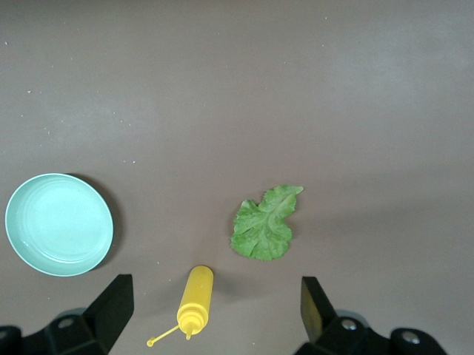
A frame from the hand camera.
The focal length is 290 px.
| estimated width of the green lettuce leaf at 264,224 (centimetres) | 9.6 |
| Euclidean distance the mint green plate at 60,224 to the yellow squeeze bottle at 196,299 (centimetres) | 31.3 |
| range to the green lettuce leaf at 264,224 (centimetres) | 53.9 |
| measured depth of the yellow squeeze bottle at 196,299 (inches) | 17.5 |
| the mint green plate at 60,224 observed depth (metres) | 0.547 |
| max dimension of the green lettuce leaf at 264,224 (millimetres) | 140 |
